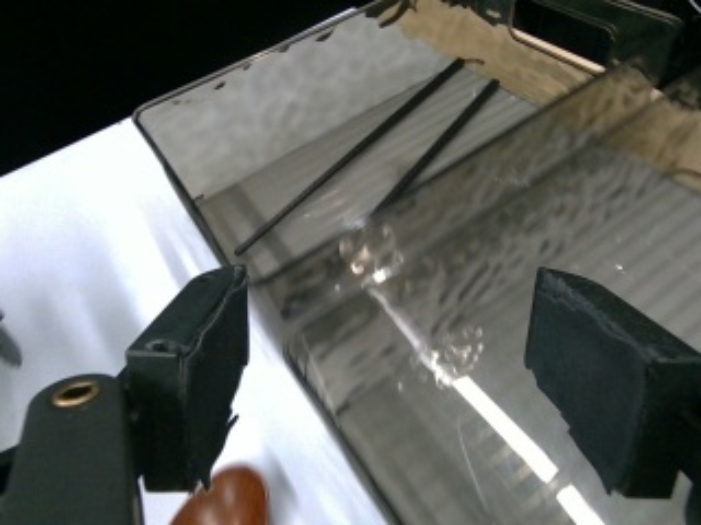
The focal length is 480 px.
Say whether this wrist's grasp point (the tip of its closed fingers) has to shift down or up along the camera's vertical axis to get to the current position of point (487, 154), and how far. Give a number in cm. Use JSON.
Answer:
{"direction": "up", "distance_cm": 5.5}

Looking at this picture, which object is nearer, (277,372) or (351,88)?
(277,372)

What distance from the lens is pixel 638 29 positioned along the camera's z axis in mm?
266

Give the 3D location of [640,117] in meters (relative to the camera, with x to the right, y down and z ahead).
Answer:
(0.130, -0.065, 0.214)

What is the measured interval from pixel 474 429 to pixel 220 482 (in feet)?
0.363

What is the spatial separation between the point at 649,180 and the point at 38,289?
1.250 feet

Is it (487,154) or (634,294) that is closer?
(487,154)

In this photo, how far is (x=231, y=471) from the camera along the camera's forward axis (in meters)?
0.198

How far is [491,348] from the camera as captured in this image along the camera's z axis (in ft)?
0.759

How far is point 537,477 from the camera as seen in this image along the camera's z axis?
19.4 cm

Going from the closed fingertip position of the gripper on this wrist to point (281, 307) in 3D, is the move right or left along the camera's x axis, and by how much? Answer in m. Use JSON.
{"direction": "left", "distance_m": 0.035}

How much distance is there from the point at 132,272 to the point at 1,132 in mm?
418

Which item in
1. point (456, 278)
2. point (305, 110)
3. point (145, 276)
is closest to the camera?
point (456, 278)

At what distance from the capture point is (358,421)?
21.9 centimetres

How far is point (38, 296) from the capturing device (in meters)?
0.301

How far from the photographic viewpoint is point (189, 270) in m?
0.294

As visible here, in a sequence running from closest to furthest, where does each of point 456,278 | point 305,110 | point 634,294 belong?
1. point 456,278
2. point 634,294
3. point 305,110

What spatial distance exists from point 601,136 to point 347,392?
0.520 ft

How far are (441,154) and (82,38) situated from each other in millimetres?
497

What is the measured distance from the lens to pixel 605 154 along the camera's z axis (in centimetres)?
21.6

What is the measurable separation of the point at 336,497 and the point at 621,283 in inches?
6.83

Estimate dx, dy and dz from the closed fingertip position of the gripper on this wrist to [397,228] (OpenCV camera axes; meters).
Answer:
(0.013, -0.021, 0.091)

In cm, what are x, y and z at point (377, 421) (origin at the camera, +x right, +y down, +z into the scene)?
(1.2, 7.3, 21.8)

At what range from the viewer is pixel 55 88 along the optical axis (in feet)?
1.883

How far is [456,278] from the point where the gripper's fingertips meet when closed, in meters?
0.106

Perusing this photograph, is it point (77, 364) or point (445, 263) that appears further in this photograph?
point (77, 364)

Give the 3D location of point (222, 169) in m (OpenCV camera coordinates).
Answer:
(-0.088, -0.064, 0.325)
